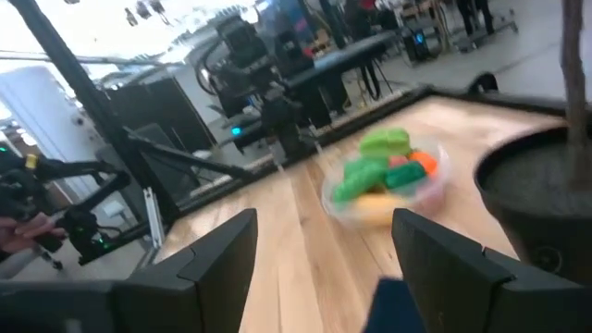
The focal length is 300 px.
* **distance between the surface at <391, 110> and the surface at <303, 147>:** 24 centimetres.
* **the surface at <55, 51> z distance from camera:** 63 centimetres.
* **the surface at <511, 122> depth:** 47 centimetres.
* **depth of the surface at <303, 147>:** 75 centimetres.
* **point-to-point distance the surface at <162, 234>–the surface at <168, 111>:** 402 centimetres.
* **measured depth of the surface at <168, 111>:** 429 centimetres.
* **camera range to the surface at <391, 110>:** 75 centimetres.
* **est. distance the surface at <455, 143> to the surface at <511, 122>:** 9 centimetres.
